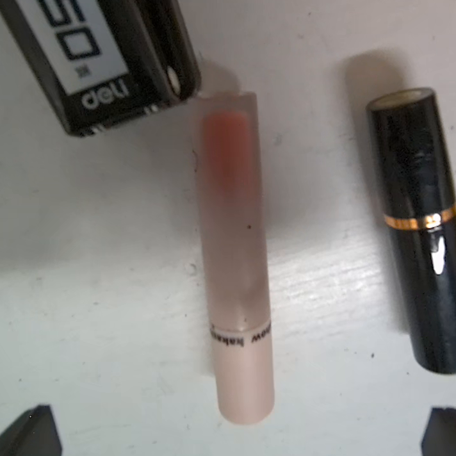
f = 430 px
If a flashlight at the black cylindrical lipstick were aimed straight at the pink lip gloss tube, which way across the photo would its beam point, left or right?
Left.

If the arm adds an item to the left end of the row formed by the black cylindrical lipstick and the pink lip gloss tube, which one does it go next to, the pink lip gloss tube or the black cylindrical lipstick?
The pink lip gloss tube.

